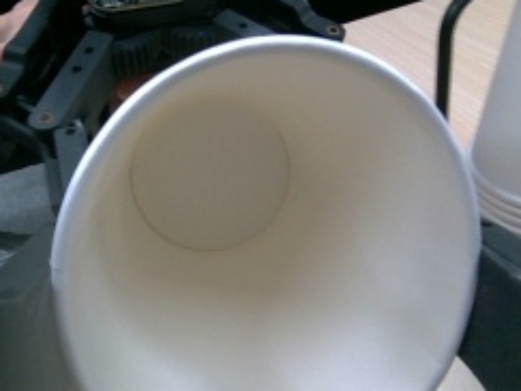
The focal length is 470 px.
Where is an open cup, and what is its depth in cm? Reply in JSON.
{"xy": [262, 241], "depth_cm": 14.4}
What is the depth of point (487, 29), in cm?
43.9
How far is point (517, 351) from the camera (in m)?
0.072
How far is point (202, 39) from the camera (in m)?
0.170
